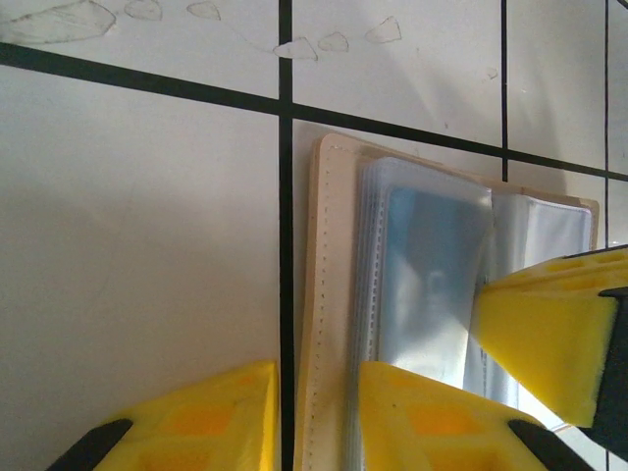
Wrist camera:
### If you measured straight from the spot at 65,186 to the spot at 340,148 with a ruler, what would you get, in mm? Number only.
64

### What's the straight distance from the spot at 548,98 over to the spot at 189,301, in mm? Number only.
176

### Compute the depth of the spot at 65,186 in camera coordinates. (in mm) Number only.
71

